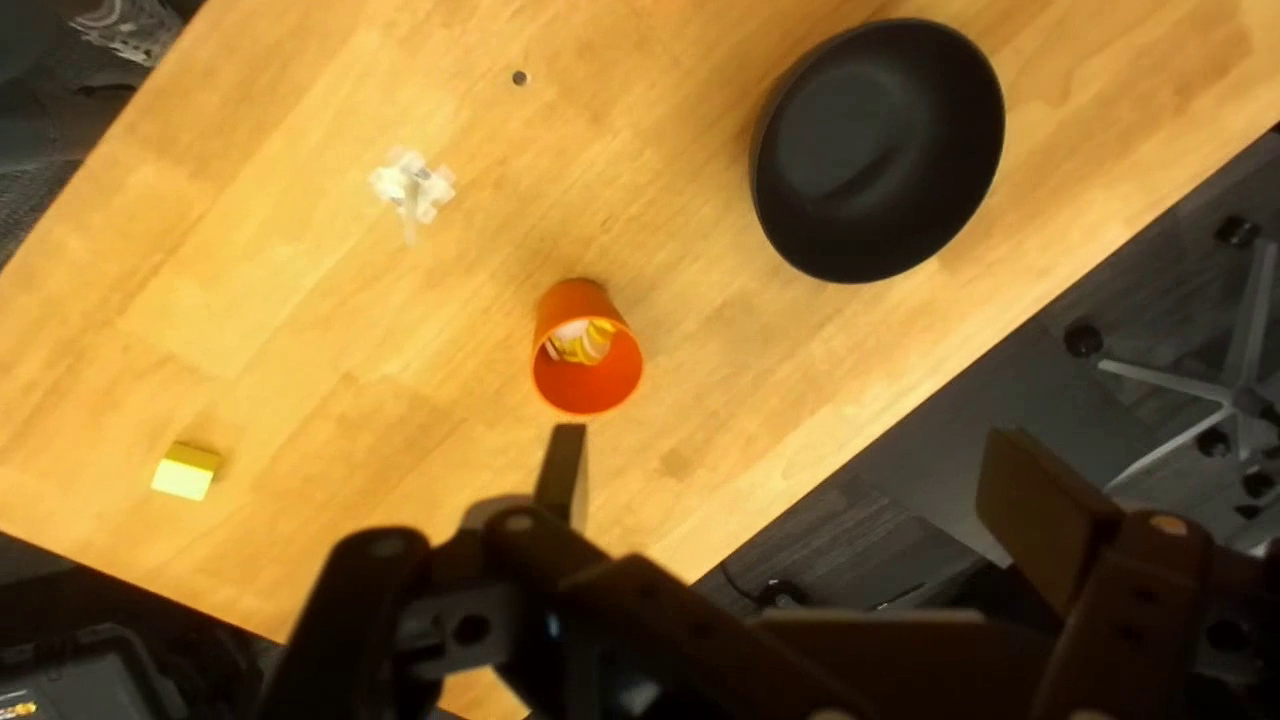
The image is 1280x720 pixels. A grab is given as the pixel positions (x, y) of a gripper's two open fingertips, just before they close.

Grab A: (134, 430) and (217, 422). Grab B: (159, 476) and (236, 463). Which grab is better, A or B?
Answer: B

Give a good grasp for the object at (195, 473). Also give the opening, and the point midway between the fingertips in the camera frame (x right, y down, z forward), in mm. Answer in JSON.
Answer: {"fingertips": [[152, 449], [231, 471]], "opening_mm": 55, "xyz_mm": [-338, 72, 553]}

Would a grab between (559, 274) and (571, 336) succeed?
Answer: Yes

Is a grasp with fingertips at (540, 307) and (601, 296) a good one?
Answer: No

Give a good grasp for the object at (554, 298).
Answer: [[513, 334], [630, 288]]

